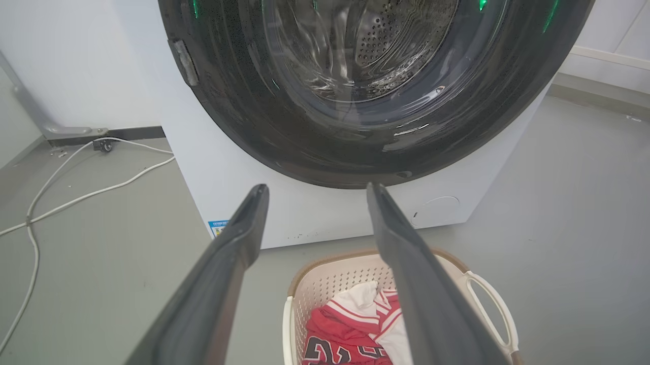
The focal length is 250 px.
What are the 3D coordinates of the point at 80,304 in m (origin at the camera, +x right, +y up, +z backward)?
(-0.516, -0.277, -0.497)

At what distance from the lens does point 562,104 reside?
1224 millimetres

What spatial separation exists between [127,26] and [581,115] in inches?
67.36

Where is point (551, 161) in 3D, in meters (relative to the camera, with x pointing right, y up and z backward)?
(0.827, 0.048, -0.871)

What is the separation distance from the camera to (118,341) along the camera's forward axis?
449mm

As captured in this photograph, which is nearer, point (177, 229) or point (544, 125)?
point (177, 229)

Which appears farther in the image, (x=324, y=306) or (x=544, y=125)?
(x=544, y=125)

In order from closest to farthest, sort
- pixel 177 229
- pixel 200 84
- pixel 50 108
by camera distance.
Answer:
pixel 200 84 < pixel 177 229 < pixel 50 108

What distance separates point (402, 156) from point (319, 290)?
0.280m

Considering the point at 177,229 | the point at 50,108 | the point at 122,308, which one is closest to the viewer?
the point at 122,308

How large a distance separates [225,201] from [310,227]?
187 millimetres

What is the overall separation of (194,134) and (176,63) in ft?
0.370

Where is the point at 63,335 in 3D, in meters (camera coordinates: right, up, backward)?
(-0.512, -0.318, -0.450)

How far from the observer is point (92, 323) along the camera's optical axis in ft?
1.539

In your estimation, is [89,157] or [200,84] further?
[89,157]

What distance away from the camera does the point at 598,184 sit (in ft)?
2.561

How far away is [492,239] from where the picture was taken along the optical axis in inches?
24.58

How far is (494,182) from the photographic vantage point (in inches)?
30.81

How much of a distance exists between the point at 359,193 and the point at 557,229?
0.593m

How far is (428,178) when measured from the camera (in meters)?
0.497

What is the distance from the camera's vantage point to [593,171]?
2.730 feet

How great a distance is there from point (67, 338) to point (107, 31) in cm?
84.4

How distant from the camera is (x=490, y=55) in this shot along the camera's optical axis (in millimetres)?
334
